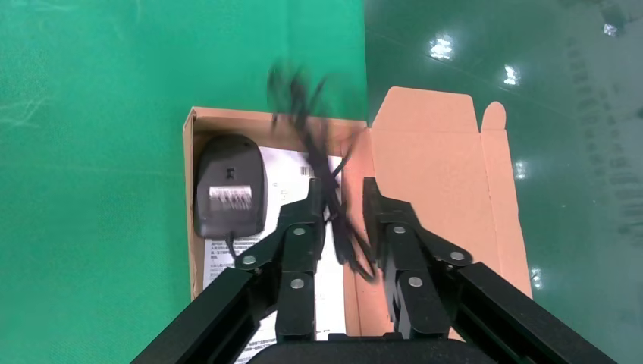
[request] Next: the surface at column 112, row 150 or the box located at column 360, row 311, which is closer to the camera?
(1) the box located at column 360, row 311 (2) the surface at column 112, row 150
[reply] (2) the surface at column 112, row 150
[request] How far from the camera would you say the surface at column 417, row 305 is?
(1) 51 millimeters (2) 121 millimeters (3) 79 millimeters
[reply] (3) 79 millimeters
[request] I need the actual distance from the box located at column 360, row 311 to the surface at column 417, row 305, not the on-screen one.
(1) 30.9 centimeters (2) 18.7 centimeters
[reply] (1) 30.9 centimeters
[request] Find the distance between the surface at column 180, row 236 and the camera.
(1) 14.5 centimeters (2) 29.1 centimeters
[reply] (2) 29.1 centimeters
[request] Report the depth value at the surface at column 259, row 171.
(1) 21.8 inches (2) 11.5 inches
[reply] (2) 11.5 inches
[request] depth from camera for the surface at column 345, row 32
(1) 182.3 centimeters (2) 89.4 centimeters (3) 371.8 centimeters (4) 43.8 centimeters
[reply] (4) 43.8 centimeters
